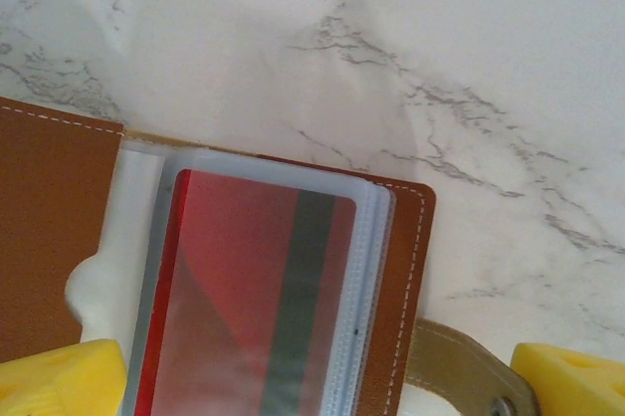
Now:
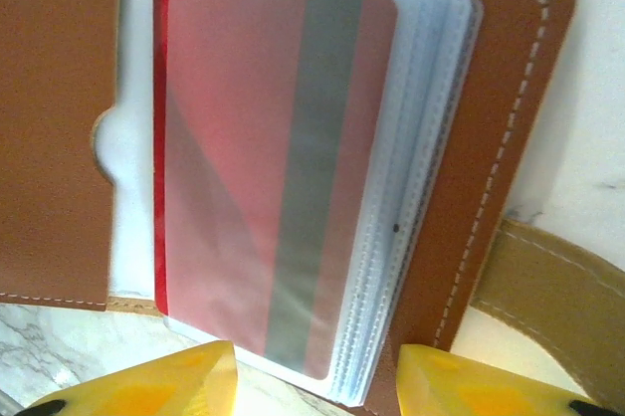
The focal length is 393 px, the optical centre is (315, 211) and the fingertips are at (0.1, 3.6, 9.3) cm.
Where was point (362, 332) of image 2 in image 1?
out of view
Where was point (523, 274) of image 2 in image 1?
[431, 352]
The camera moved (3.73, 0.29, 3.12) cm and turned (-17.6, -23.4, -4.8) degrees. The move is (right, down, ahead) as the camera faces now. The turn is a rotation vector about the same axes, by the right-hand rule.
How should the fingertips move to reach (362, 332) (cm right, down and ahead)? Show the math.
Match in image 1: out of view, so can't triangulate
Estimated depth ≈ 8.8 cm
Right of the camera = (x - centre x) * depth / focal length = (362 - 315) * 8.8 / 393 = 1.1 cm
Down from the camera = (y - centre y) * depth / focal length = (332 - 211) * 8.8 / 393 = 2.7 cm
Offset = (right, down, depth) - fingertips = (1.1, 2.7, 8.8) - (0.1, 3.6, 9.3) = (1.0, -0.9, -0.5) cm
Between the fingers? maybe
